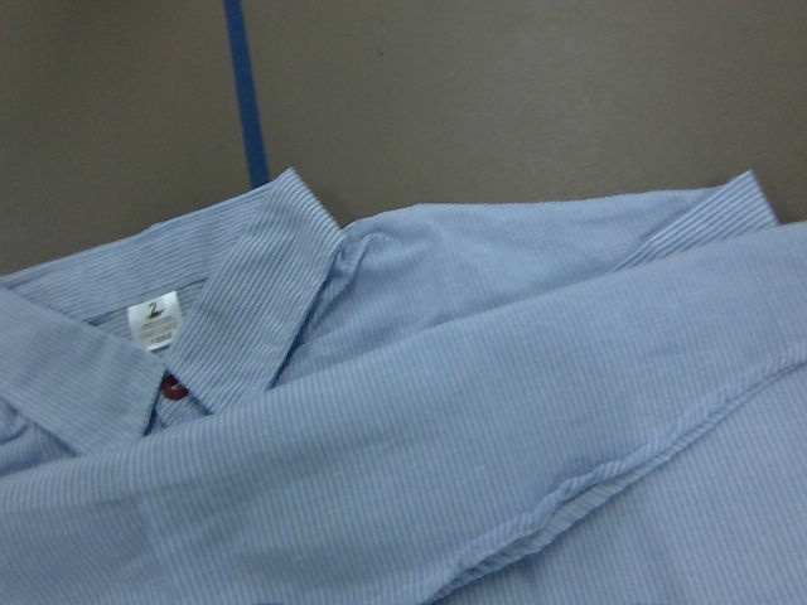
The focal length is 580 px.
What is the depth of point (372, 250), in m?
0.261
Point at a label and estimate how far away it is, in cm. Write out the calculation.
Position in the image: (155, 320)
Edges: (130, 329), (180, 316)
Apparent size = sqrt((180 - 130)^2 + (329 - 316)^2) = 52 px
True size ≈ 2.5 cm
Distance = focal length * true size / apparent size = 580 * 2.5 / 52 = 27.9 cm
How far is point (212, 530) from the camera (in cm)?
21.2
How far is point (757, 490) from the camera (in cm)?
21.5
